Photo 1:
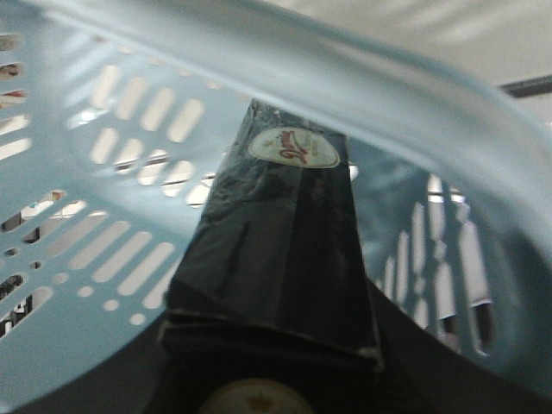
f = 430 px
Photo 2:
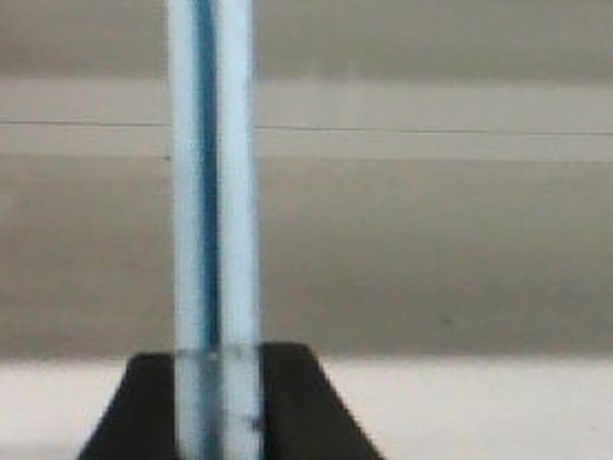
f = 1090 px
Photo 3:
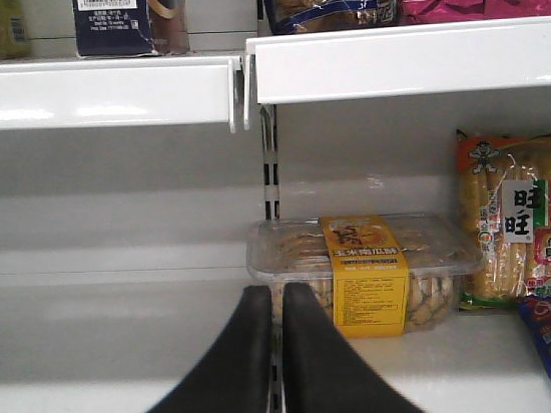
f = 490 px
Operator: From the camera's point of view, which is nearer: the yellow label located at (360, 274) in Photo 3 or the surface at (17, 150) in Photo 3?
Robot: The yellow label located at (360, 274) in Photo 3
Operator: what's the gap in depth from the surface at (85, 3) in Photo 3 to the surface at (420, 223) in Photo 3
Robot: Approximately 325 millimeters
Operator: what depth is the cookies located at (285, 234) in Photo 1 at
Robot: Approximately 95 millimeters
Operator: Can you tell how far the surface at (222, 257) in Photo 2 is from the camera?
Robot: Approximately 109 millimeters
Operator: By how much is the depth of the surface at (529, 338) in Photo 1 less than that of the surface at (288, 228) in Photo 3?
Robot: 508 millimeters
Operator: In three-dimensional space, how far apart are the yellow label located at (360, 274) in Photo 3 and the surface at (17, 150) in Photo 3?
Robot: Approximately 445 millimeters
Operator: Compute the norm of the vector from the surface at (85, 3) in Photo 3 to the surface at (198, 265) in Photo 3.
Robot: Approximately 437 millimeters
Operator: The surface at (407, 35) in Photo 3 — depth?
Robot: Approximately 224 millimeters
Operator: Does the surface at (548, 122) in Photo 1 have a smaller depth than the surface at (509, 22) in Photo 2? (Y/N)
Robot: Y
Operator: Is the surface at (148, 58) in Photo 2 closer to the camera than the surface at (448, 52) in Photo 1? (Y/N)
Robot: N
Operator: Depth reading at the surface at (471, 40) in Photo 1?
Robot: Approximately 199 millimeters
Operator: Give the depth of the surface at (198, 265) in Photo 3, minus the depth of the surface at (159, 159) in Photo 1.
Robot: 375 millimeters
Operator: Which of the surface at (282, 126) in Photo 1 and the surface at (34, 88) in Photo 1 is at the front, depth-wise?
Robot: The surface at (282, 126) in Photo 1
